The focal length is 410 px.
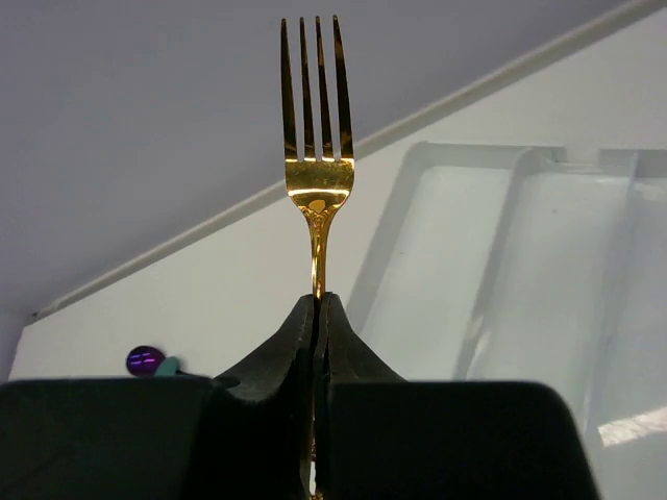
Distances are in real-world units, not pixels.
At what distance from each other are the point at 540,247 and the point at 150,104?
397mm

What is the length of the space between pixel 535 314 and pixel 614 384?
0.218ft

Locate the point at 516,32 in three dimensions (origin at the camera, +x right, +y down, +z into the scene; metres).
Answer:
(0.184, -0.224, 0.414)

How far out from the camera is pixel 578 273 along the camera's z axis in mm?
304

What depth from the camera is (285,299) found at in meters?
0.447

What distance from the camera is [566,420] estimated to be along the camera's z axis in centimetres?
3.2

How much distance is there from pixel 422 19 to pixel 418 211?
18.3 cm

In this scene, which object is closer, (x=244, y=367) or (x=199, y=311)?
(x=244, y=367)

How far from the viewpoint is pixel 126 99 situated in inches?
16.28

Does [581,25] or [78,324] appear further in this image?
[78,324]

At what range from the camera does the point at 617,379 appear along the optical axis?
0.266 meters

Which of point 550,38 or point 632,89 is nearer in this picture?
point 632,89

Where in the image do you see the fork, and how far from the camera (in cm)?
(317, 177), 15.1 cm

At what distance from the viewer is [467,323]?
331 millimetres

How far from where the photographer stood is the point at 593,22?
412mm

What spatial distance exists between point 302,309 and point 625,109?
14.39 inches

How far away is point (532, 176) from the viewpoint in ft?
1.164

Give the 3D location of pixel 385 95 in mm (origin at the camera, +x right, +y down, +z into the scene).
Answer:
(55, -174, 454)
